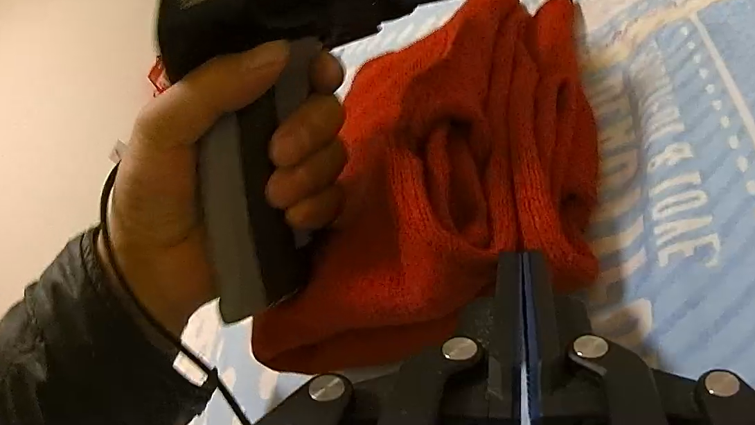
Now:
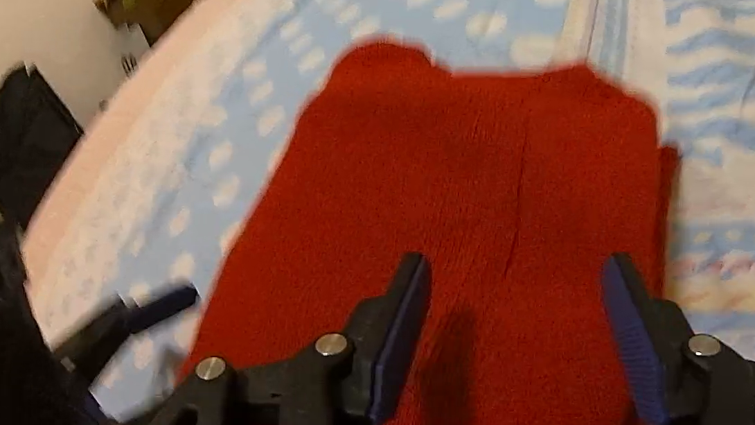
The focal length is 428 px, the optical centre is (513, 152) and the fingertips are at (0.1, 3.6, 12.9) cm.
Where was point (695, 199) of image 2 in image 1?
[593, 15]
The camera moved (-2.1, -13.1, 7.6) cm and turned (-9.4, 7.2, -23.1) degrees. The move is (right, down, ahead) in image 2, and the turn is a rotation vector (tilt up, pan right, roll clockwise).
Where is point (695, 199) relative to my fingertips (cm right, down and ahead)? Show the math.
Same point in image 1: (593, 15)
Lens distortion: small
Without the rotation = (593, 15) rotated by (9.4, -7.2, 23.1) degrees = (606, -27)
Disparity in y = -27 − 199 = -226 px
Pixels from centre = -27 − 152 = -179 px
Depth = (focal length × move down − pixels from centre × move ahead) / disparity = (428 × (-13.1) − (-179) × 7.6) / (-226) = (-5606.8 − (-1360.4)) / (-226) = -4246.4 / (-226) = 18.8 cm
Right of the camera ≈ 8.6 cm
Down from the camera ≈ 2.2 cm
From the fingertips = (right, down, depth) − fingertips = (8.6, 2.2, 18.8) − (0.1, 3.6, 12.9) = (8.5, -1.4, 5.9) cm
Between the fingers? no
